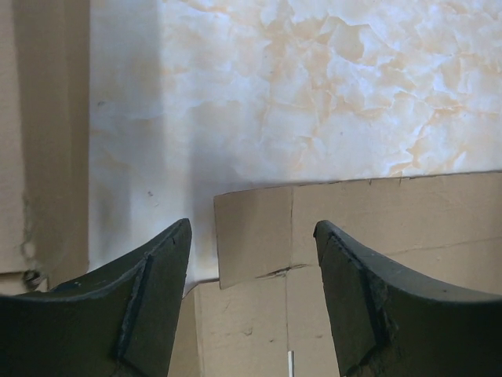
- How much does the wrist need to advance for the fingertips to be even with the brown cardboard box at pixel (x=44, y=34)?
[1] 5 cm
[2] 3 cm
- 2
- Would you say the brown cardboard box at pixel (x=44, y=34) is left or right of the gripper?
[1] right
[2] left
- 2
